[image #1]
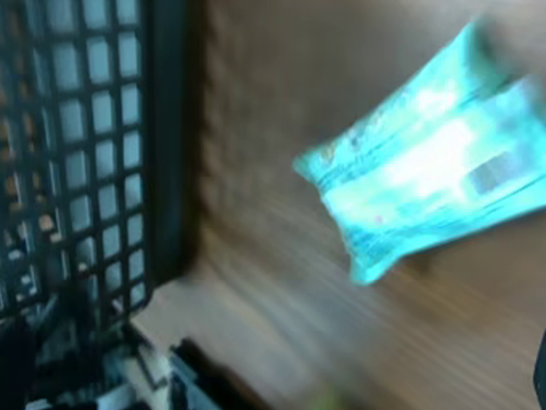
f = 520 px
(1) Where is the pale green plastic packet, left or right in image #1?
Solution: right
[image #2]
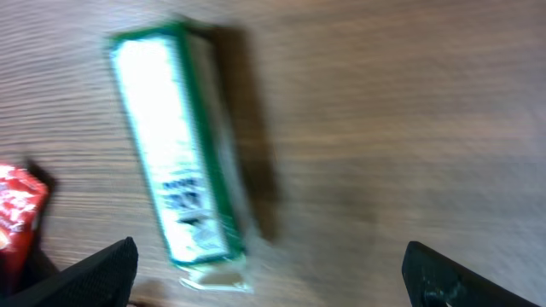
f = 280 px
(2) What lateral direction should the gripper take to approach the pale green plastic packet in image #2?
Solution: left
